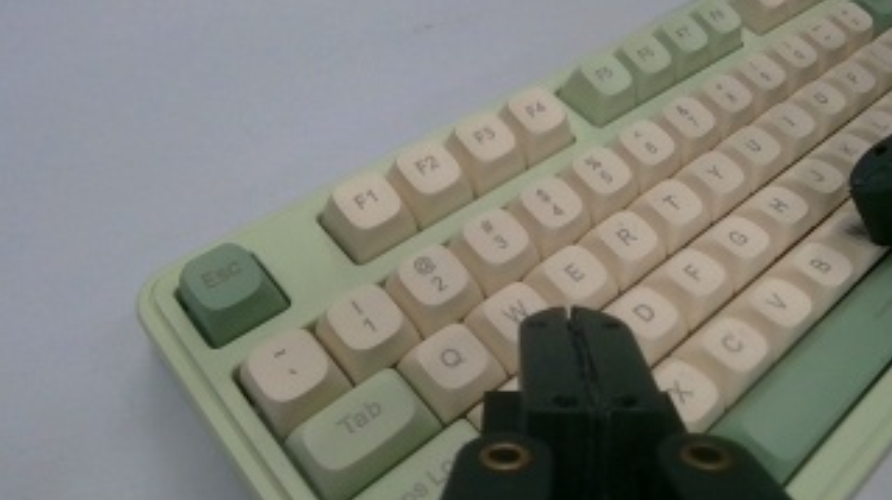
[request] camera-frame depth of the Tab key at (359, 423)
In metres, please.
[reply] About 0.122 m from the camera.
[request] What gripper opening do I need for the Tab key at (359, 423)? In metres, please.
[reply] 0.017 m or so.
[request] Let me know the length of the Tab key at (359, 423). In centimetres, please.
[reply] I'd put the Tab key at (359, 423) at 2.6 cm.
